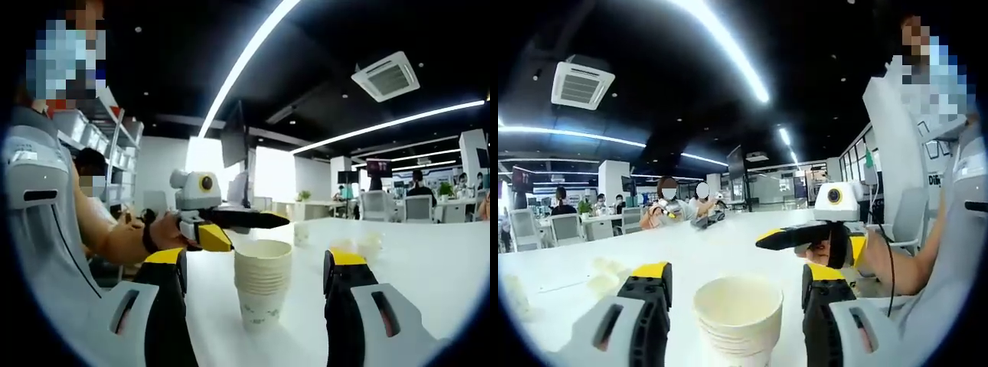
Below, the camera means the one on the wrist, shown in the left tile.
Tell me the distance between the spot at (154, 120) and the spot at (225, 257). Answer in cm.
445.7 cm
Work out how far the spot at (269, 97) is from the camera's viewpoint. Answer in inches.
119.2 in
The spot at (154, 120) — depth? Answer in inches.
142.3 in
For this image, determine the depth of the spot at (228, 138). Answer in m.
1.251 m
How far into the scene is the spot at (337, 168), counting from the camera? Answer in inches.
237.1 in
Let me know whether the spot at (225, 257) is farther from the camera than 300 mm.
yep
